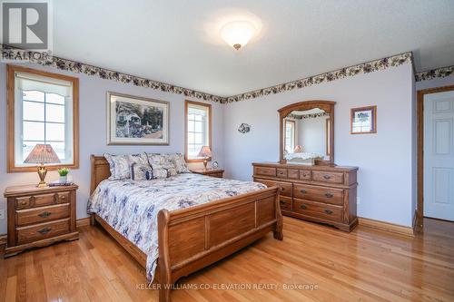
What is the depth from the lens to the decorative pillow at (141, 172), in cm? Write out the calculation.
Edge pixels: (130, 171), (152, 171)
True size across the view ≈ 32.6 cm
Size in the image = 152 − 130 = 22 px
Focal length ≈ 220 px
Depth = focal length × true size / size in the image = 220 × 32.6 / 22 = 326.0 cm
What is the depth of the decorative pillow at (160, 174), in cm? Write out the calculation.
Edge pixels: (152, 174), (170, 173)
True size across the view ≈ 27.3 cm
Size in the image = √((170 − 152)² + (174 − 173)²) = 18 px
Depth = focal length × true size / size in the image = 220 × 27.3 / 18 = 333.7 cm
